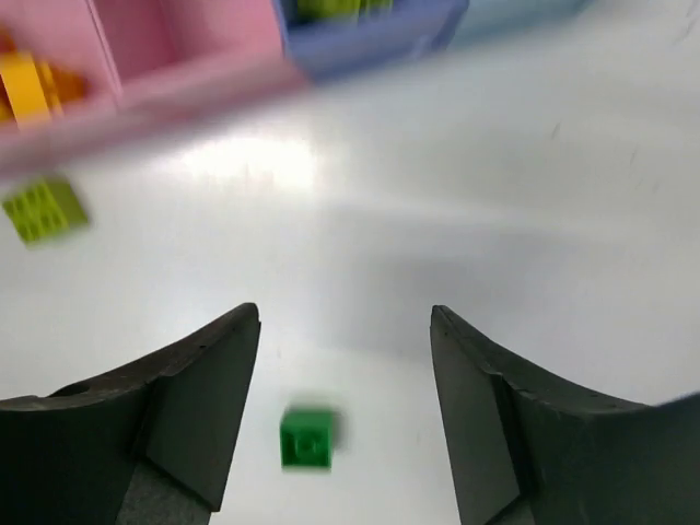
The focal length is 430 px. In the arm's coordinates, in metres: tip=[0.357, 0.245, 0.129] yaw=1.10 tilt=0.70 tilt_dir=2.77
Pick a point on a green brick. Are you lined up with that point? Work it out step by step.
Green brick: at (45, 210)
Going straight down, the gripper lands at: (366, 258)
Error right in the picture ≈ -0.184 m
Error up in the picture ≈ 0.030 m
Picture right, in the arm's axes = (cos(yaw), sin(yaw)) = (cos(1.10), sin(1.10)) = (0.454, 0.891)
Picture up, in the arm's axes = (-sin(yaw), cos(yaw)) = (-0.891, 0.454)
Move = error right * picture right + error up * picture up = -0.184 * (0.454, 0.891) + 0.030 * (-0.891, 0.454) = (-0.110, -0.150) m
Target = tip + move = (0.357, 0.245) + (-0.110, -0.150) = (0.247, 0.095) m
Length of the move = sqrt((-0.110)^2 + (-0.150)^2) = 0.186 m
Lined up (within 0.02 m)? 0.186 >= 0.02, so no
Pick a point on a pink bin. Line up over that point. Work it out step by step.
Pink bin: at (161, 62)
Going straight down, the gripper lands at: (366, 258)
Error right in the picture ≈ -0.105 m
Error up in the picture ≈ 0.106 m
Picture right, in the arm's axes = (cos(yaw), sin(yaw)) = (cos(1.10), sin(1.10)) = (0.454, 0.891)
Picture up, in the arm's axes = (-sin(yaw), cos(yaw)) = (-0.891, 0.454)
Move = error right * picture right + error up * picture up = -0.105 * (0.454, 0.891) + 0.106 * (-0.891, 0.454) = (-0.142, -0.045) m
Target = tip + move = (0.357, 0.245) + (-0.142, -0.045) = (0.215, 0.200) m
Length of the move = sqrt((-0.142)^2 + (-0.045)^2) = 0.149 m
Lined up already (within 0.02 m)? 0.149 >= 0.02, so no
